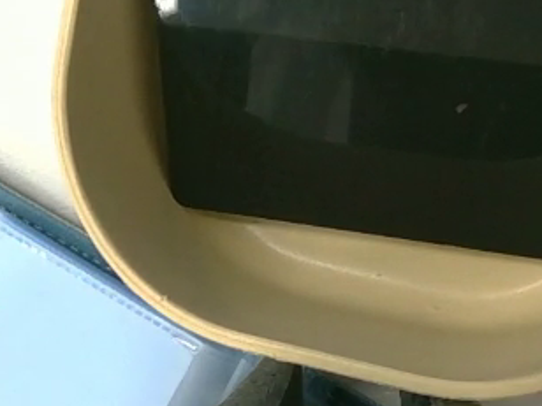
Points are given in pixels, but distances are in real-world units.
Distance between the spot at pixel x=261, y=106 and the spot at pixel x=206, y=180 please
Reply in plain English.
The segment joining the spot at pixel x=261, y=106 and the spot at pixel x=206, y=180 has a length of 0.018 m.

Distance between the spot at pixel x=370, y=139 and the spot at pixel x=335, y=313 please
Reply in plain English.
The segment joining the spot at pixel x=370, y=139 and the spot at pixel x=335, y=313 has a length of 0.031 m.

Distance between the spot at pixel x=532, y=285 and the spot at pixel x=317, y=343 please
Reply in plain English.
The segment joining the spot at pixel x=532, y=285 and the spot at pixel x=317, y=343 has a length of 0.045 m.

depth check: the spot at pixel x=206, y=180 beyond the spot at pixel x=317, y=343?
yes

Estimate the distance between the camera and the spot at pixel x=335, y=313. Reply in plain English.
From the viewpoint of this photo, the spot at pixel x=335, y=313 is 0.133 m away.

